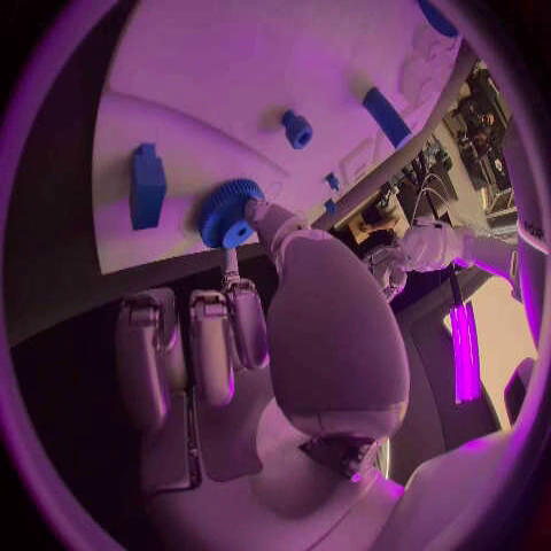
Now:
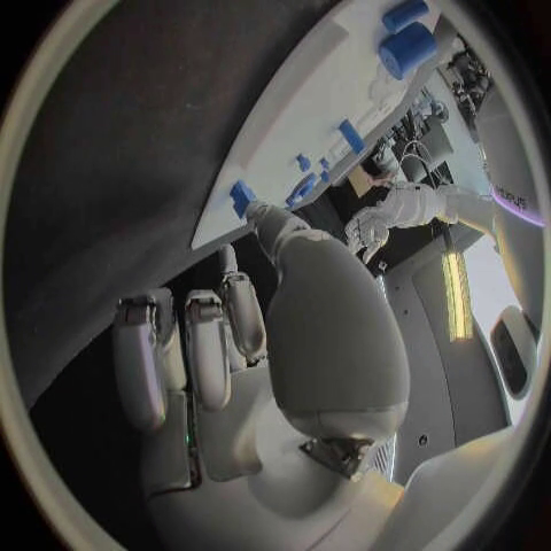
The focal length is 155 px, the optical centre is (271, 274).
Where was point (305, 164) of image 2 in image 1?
[302, 130]
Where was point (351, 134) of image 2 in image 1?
[384, 111]
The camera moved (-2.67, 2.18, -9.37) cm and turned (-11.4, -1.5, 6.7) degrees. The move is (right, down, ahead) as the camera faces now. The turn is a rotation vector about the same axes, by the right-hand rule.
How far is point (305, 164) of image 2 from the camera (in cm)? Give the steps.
Match in image 1: (302, 130)
Lens distortion: too large to triangulate
Depth ≈ 14.4 cm
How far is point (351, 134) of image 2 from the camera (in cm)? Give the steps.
Match in image 1: (384, 111)
Lens distortion: too large to triangulate
Depth ≈ 13.8 cm
